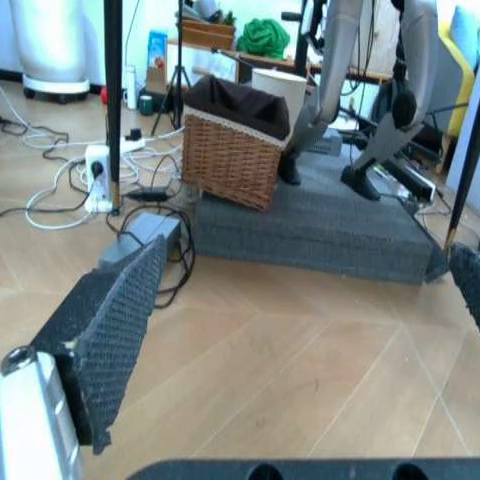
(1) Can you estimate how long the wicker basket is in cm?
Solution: 28.7 centimetres
